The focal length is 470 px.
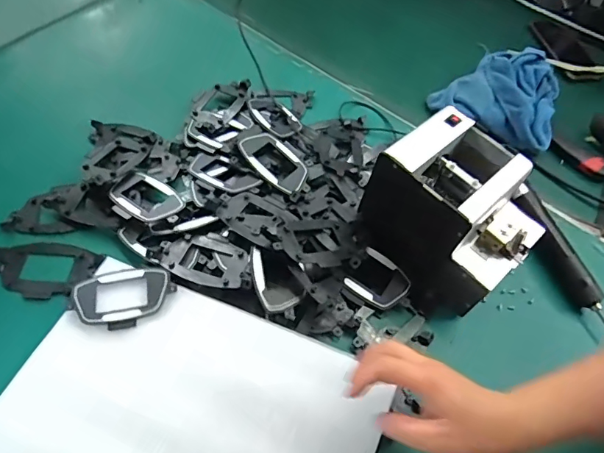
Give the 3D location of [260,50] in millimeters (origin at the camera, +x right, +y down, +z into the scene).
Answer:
(-71, -303, 801)

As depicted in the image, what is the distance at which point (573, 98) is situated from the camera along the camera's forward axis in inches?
32.56

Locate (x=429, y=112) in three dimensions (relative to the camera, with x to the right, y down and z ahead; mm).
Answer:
(209, -187, 767)

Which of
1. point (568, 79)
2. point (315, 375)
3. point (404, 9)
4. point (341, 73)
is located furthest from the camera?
point (341, 73)

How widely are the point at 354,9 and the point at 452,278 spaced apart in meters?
0.73

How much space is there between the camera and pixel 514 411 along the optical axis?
35.5cm

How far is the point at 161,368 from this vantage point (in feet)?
1.57

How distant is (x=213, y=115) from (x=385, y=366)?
1.493 feet

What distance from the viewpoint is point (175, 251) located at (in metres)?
0.55

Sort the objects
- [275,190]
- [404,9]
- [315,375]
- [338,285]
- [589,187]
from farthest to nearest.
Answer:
[404,9] → [589,187] → [275,190] → [338,285] → [315,375]

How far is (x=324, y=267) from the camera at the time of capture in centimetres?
53.3

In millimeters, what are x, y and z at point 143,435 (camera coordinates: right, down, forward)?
(-151, 199, 444)

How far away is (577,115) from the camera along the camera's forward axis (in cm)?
82.1

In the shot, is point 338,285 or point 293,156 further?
point 293,156

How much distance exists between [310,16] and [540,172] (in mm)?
616

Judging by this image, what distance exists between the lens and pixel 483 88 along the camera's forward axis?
74.6 centimetres

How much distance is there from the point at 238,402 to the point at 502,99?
0.60m

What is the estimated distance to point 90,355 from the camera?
47.8cm

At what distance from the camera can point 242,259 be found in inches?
21.44

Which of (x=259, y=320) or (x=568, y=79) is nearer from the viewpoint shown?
(x=259, y=320)

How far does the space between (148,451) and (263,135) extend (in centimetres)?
40.3

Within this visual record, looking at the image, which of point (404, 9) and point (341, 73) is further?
point (341, 73)

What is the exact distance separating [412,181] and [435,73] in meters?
0.67
